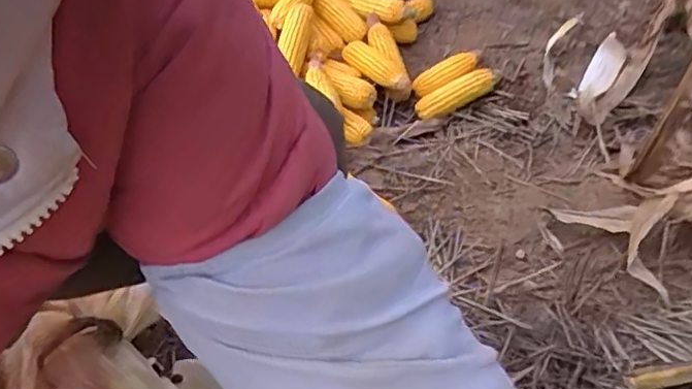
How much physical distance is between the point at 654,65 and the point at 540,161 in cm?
27.6

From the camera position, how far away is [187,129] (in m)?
0.217

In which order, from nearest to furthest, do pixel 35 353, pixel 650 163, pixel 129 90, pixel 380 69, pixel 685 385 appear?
pixel 129 90 < pixel 35 353 < pixel 685 385 < pixel 650 163 < pixel 380 69

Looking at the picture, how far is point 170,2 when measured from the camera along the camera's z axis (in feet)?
0.654

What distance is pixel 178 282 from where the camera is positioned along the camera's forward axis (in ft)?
0.910

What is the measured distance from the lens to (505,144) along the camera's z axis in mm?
1090

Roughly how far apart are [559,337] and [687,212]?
23.2 cm

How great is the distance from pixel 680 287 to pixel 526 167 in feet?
0.975

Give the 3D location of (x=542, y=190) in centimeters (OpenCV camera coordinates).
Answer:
(32.6, -0.7, 102.8)

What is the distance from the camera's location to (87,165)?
0.645ft

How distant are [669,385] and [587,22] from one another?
37.06 inches

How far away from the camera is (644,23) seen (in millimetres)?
1306

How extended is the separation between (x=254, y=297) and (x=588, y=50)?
3.712ft

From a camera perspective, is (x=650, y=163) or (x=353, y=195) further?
(x=650, y=163)

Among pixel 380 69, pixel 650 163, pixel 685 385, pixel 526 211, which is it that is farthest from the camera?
pixel 380 69

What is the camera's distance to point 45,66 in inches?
6.79

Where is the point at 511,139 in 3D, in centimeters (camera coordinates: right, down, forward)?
(29.4, -9.8, 110.5)

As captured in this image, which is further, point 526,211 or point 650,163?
point 526,211

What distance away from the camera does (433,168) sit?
106.1cm

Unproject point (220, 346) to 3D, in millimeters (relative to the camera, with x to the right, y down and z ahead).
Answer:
(-58, 70, 284)

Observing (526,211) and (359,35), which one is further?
(359,35)

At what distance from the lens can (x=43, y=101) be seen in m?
0.177

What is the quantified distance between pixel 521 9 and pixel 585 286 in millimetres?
768
